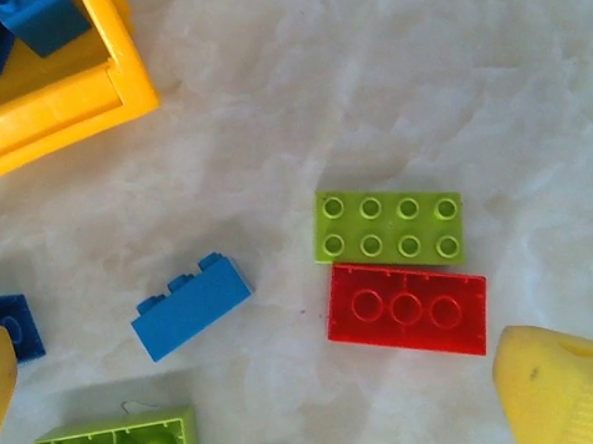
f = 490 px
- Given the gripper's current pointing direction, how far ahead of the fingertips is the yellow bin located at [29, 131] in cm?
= 13.2
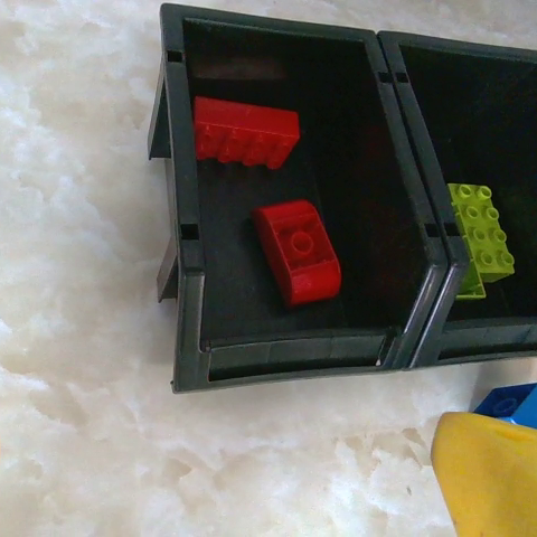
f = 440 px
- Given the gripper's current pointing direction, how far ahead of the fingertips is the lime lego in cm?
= 19.3
